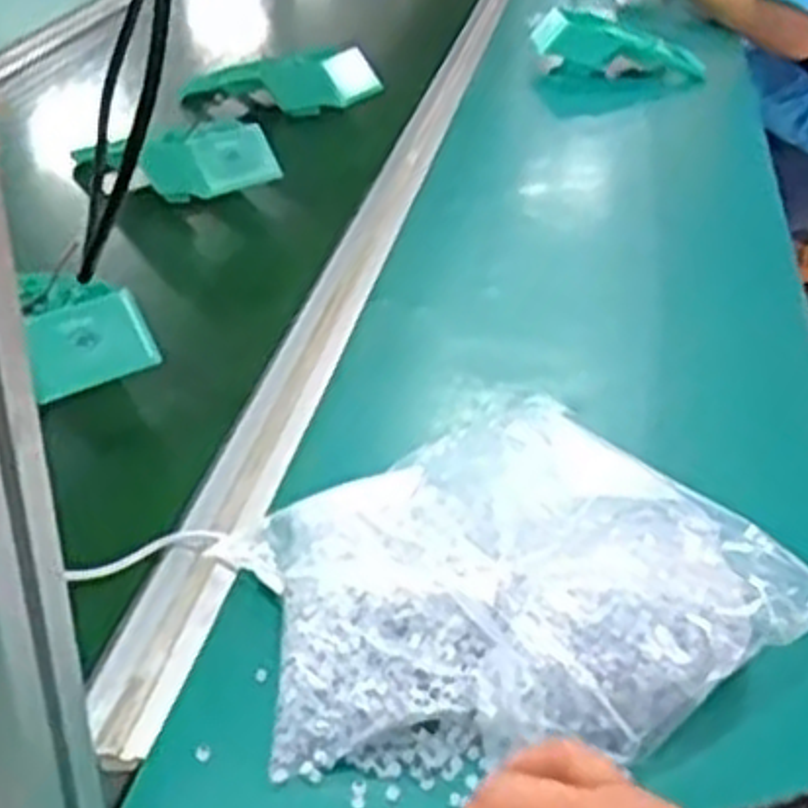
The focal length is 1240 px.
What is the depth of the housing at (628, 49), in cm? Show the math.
Opposite edges: (530, 40), (700, 62)
Real size ≈ 18.7 cm
Size in pixels = √((700 - 530)² + (62 - 40)²) = 171 px
Distance from the camera = focal length × real size / size in pixels = 1240 × 18.7 / 171 = 135.6 cm
